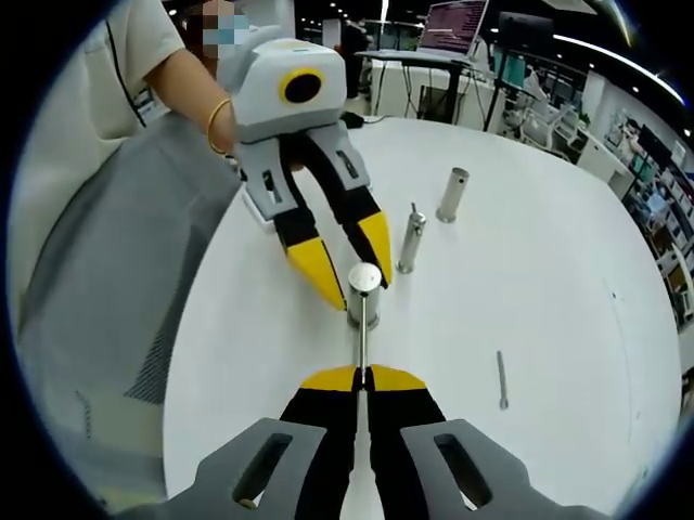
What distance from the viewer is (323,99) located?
0.118 m

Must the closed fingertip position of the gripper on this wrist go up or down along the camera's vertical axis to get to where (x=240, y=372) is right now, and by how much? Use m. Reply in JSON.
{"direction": "down", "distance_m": 0.026}

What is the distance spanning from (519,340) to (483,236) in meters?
0.129

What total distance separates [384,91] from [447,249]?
1.896 meters

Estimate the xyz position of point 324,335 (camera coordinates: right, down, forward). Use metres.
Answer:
(-0.027, 0.057, 0.179)

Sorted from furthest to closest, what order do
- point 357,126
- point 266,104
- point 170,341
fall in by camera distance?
point 357,126 → point 170,341 → point 266,104

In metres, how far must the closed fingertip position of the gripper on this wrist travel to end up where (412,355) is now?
0.060

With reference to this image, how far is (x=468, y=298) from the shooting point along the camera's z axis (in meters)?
0.198

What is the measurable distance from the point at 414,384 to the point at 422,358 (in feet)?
0.302

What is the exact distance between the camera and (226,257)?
223mm

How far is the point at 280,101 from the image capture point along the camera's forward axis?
104 millimetres

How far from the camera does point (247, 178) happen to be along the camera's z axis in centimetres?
12.7

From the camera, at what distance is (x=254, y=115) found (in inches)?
4.18

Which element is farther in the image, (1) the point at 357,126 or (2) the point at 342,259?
(1) the point at 357,126

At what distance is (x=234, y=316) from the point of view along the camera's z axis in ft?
0.606

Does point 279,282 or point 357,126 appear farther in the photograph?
point 357,126

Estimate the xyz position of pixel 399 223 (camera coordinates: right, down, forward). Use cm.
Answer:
(4.7, -4.6, 25.3)

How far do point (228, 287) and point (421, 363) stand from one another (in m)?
0.191

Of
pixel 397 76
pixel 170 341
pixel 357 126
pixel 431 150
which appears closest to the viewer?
pixel 170 341

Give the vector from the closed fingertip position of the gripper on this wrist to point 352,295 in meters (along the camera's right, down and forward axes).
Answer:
(-0.007, -0.043, 0.016)

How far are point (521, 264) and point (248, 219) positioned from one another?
0.333 meters

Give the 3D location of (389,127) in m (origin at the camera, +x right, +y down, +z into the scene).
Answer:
(0.068, -0.294, 0.424)

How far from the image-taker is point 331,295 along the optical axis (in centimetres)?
13.3

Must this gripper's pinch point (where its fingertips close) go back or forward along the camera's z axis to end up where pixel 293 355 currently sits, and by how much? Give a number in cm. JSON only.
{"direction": "forward", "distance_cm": 4.2}

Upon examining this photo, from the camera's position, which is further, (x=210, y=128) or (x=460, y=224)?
(x=460, y=224)

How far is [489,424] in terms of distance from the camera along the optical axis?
130 millimetres

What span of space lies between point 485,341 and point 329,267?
15.1cm
